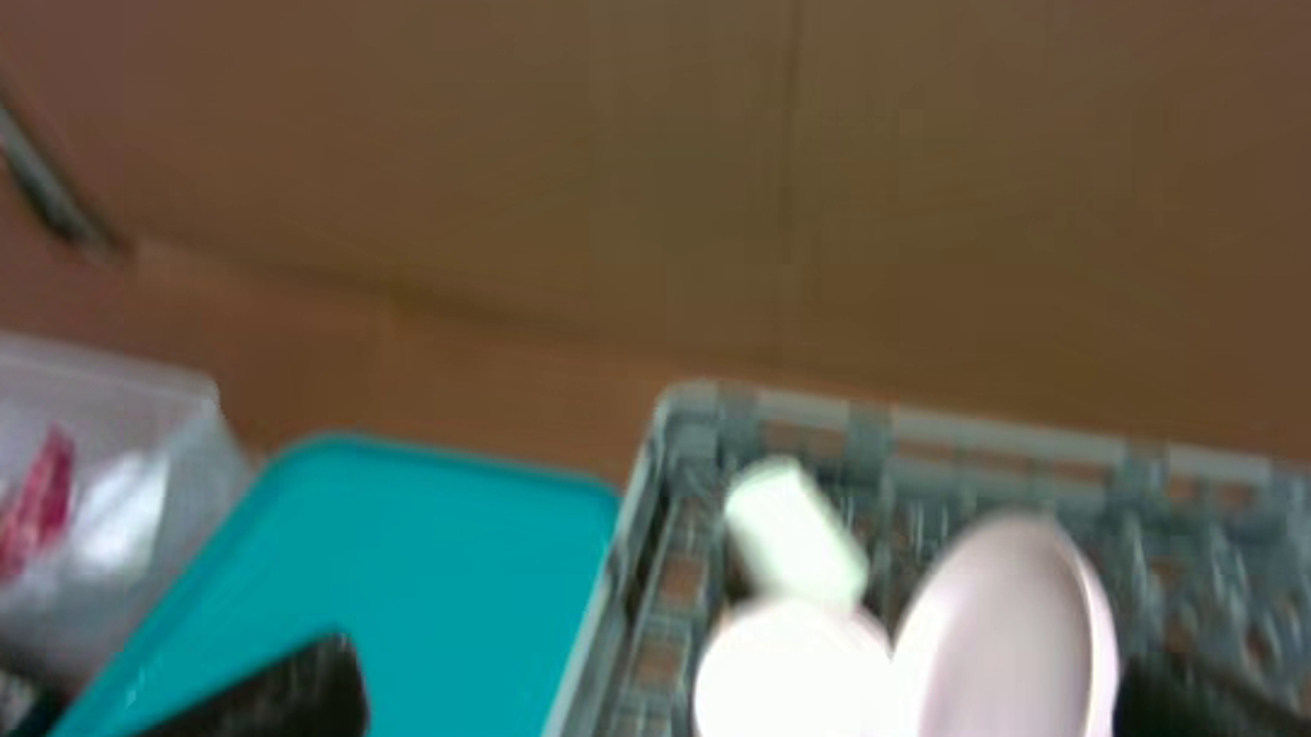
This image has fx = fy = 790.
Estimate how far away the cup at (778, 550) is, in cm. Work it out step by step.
Actual size ≈ 6.9 cm
Opposite edges: (744, 573), (838, 513)
Apparent size = √((838 − 744)² + (573 − 513)²) = 112 px
Distance = focal length × actual size / apparent size = 790 × 6.9 / 112 = 48.7 cm
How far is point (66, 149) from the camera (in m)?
0.817
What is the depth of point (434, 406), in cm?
71.3
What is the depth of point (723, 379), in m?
0.738
